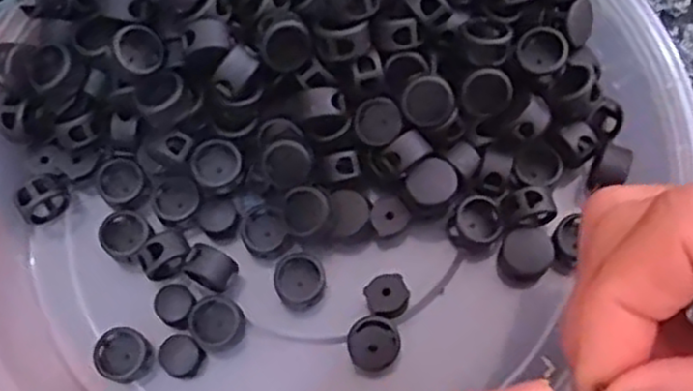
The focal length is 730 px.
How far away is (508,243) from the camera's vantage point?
245mm

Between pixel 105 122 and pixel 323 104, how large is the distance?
80 millimetres

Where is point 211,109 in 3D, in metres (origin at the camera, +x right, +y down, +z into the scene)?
(-0.046, -0.029, 0.249)

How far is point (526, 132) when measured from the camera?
24.4 centimetres

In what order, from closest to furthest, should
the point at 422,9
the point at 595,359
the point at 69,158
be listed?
1. the point at 595,359
2. the point at 422,9
3. the point at 69,158

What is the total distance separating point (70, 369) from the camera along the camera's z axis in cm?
24.0

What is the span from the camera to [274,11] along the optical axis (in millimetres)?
236

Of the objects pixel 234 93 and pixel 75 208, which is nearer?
pixel 234 93

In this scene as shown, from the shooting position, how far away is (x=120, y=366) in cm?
24.0

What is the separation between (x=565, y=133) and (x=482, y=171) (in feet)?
0.103

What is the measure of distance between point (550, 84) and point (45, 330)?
190 millimetres

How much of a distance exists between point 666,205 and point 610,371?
37 mm

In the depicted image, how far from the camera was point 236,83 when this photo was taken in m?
0.234

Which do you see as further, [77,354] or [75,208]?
[75,208]

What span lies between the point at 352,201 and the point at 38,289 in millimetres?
113

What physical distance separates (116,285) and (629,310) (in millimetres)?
179

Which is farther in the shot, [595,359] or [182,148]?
[182,148]

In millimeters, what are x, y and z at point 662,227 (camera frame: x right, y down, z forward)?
(65, 7, 150)

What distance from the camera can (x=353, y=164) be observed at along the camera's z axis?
249 mm

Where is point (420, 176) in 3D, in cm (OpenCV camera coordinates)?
(2.4, -0.6, 24.1)

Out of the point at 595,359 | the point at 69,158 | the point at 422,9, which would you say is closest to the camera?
the point at 595,359

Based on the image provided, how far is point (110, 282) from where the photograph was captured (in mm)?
263

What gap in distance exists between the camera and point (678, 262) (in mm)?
148
